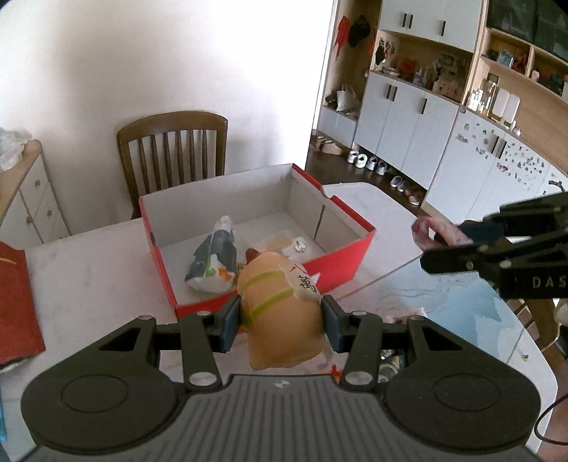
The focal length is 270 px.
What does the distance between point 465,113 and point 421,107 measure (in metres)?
0.411

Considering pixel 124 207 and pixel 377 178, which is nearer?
pixel 124 207

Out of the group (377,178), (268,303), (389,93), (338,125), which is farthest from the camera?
(338,125)

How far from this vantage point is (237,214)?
48.0 cm

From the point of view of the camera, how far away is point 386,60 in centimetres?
207.2

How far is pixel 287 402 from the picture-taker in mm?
50

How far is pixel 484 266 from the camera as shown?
11.3 cm

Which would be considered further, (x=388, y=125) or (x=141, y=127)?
(x=388, y=125)

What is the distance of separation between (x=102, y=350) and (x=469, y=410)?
10.1cm

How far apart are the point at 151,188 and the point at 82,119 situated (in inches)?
17.62

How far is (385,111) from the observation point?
6.998 feet

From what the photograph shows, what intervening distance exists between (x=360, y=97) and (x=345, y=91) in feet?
0.605

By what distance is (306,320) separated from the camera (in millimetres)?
130

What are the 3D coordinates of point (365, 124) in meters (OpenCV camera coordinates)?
(0.862, -1.108, 2.415)

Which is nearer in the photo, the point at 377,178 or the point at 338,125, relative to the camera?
the point at 377,178

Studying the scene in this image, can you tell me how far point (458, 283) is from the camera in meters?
0.444

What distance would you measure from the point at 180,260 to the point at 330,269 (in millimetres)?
239

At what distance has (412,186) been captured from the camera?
223.1 cm

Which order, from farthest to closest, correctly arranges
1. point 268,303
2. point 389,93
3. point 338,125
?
point 338,125 > point 389,93 > point 268,303

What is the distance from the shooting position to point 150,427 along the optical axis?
3.8 cm

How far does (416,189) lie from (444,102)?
0.862 meters

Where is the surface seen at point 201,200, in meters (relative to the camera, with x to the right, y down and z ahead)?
(-0.127, -0.056, 0.417)

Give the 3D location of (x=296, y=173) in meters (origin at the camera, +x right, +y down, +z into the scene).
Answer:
(0.030, -0.111, 0.476)
